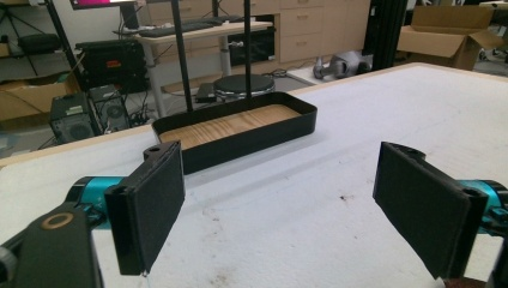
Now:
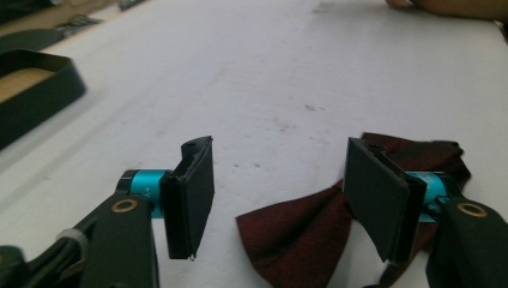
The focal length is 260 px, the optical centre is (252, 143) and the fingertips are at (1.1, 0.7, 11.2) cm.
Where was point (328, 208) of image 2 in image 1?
out of view
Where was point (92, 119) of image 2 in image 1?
[316, 152]
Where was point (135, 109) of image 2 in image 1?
[350, 156]
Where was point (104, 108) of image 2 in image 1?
[325, 147]
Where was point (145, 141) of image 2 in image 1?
[357, 181]
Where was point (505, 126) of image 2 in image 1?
out of view
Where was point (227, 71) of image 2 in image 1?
[435, 153]
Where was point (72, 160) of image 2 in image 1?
[302, 174]
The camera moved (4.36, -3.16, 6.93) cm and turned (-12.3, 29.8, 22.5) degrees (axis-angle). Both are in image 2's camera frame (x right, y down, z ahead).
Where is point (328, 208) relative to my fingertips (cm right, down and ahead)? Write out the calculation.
Same point in image 1: out of view, so can't triangulate
Depth by eye ~ 12.8 cm
Right of the camera = (x - centre x) * depth / focal length = (328 - 252) * 12.8 / 260 = 3.7 cm
Down from the camera = (y - centre y) * depth / focal length = (208 - 143) * 12.8 / 260 = 3.2 cm
Offset = (right, down, depth) - fingertips = (3.7, 3.2, 12.8) - (1.1, 0.7, 11.2) = (2.6, 2.5, 1.6) cm
Between the fingers? no
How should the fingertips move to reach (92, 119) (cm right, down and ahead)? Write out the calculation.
Same point in image 1: (316, 152)
Lens distortion: small
Corrected for the turn = (316, 152) rotated by (12.3, -29.8, -22.5) degrees = (167, 97)
Disparity in x = 167 - 92 = 75 px
Pixels from centre = 167 - 252 = -85 px
Depth = (focal length * move right - pixels from centre * move ahead) / disparity = (260 * 4.36 - (-85) * 6.93) / 75 = (1133.6 - (-589.05)) / 75 = 1722.65 / 75 = 23.0 cm
Right of the camera = (x - centre x) * depth / focal length = (92 - 252) * 23.0 / 260 = -14.2 cm
Down from the camera = (y - centre y) * depth / focal length = (119 - 143) * 23.0 / 260 = -2.1 cm
Offset = (right, down, depth) - fingertips = (-14.2, -2.1, 23.0) - (1.1, 0.7, 11.2) = (-15.3, -2.8, 11.8) cm
Between the fingers? no
